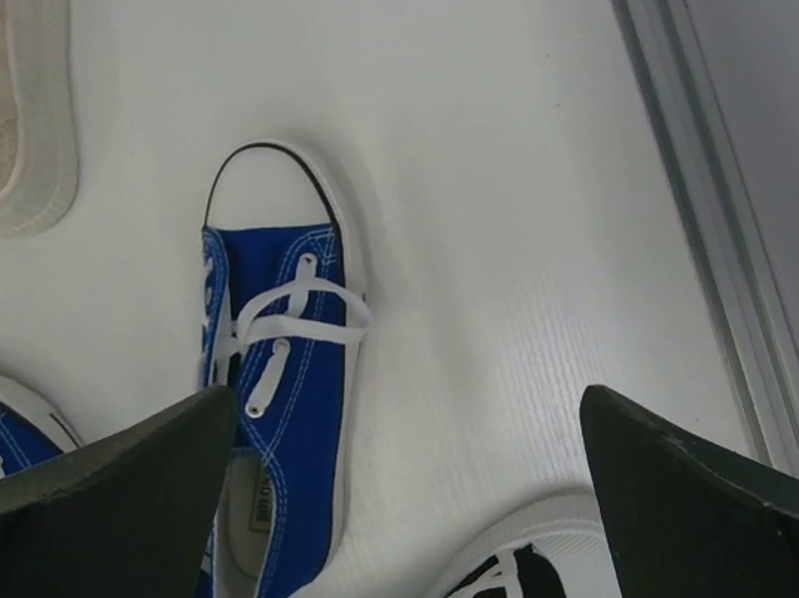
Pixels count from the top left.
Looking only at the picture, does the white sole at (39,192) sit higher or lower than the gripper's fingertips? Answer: Higher
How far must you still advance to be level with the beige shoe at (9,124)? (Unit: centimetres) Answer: 20.0
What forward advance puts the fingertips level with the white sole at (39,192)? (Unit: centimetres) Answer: 19.0
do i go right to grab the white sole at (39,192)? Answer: No
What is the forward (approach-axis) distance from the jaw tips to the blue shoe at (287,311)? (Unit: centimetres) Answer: 11.4
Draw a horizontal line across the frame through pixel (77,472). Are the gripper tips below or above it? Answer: Above
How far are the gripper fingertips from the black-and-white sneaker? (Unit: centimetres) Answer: 20.3
